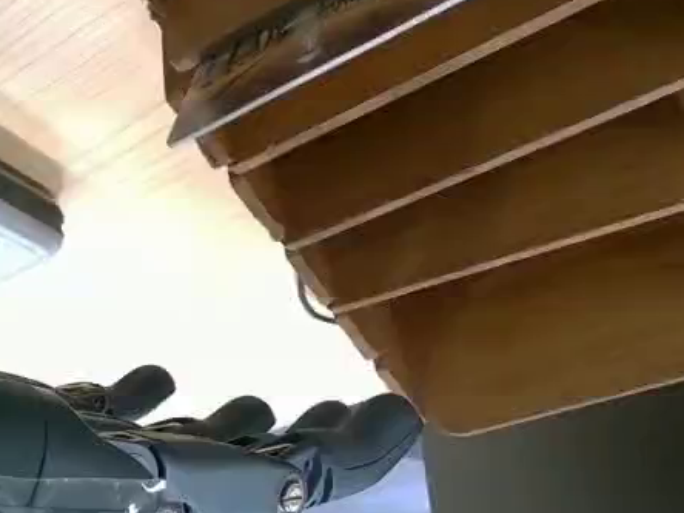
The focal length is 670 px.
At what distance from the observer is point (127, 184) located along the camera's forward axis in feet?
0.968

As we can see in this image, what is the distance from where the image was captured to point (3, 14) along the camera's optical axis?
20.7 cm

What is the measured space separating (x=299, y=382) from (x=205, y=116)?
501mm

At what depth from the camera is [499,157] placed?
0.154 meters

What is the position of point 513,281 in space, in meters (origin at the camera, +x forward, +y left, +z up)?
(0.223, -0.054, -0.008)

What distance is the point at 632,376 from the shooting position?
19.6 centimetres

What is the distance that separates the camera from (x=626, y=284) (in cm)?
20.8

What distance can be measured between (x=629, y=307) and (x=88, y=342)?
343 millimetres

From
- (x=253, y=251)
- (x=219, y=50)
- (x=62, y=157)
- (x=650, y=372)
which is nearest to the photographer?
(x=219, y=50)

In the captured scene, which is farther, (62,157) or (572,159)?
(62,157)

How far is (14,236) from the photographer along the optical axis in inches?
10.32

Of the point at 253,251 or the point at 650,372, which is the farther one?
the point at 253,251

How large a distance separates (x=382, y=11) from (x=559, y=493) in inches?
8.13

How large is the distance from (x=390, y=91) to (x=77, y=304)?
0.977ft

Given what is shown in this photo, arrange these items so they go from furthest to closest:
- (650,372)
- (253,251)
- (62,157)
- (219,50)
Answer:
1. (253,251)
2. (62,157)
3. (650,372)
4. (219,50)

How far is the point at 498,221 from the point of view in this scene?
175 millimetres

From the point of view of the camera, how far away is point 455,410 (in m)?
0.210

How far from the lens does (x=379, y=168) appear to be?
0.544 feet

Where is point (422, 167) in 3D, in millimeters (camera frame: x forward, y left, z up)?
(161, -18, 21)

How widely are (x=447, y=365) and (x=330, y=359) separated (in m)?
0.344

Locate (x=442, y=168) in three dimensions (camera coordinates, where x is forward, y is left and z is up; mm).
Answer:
(158, -23, 20)

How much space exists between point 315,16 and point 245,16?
0.74 inches

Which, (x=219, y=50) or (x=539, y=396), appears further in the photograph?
(x=539, y=396)
